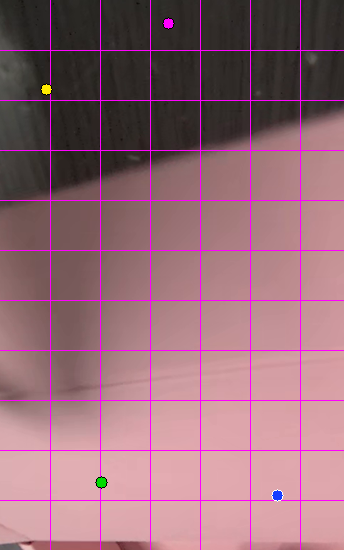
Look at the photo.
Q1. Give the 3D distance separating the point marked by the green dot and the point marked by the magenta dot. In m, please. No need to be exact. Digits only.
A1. 0.10

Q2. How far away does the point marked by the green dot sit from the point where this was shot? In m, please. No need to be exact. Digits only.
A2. 0.11

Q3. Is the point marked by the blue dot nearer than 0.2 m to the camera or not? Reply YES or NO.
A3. YES.

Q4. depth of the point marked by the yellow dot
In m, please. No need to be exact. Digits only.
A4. 0.12

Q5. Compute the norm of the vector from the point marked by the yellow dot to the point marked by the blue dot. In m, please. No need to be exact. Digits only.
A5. 0.11

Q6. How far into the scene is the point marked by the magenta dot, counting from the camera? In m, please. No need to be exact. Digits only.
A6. 0.11

